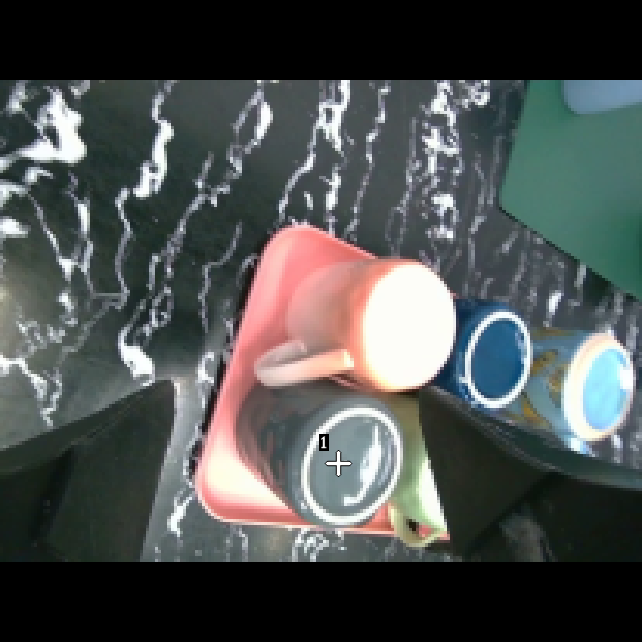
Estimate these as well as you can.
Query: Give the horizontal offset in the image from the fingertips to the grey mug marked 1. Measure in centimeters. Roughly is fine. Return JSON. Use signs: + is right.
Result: {"right_cm": 2}
